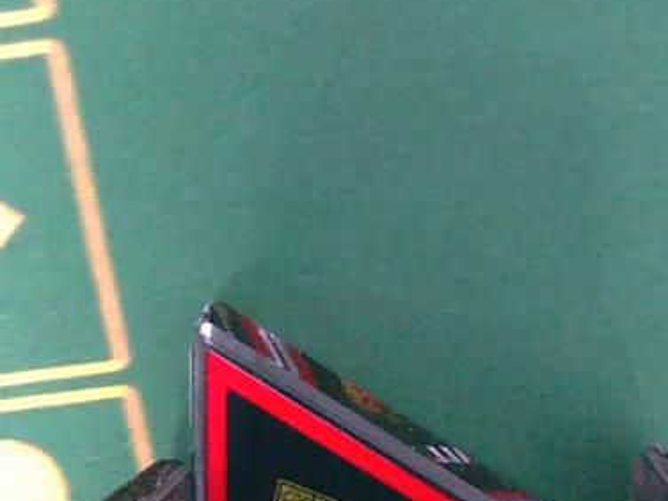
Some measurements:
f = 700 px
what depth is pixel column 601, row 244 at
It's about 3.4 in away.

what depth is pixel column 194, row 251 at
It's about 3.6 in away.

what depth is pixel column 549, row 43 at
It's about 3.3 in away.

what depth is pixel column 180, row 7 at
It's about 3.4 in away.

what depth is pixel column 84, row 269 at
It's about 3.7 in away.

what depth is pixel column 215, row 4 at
It's about 3.4 in away.

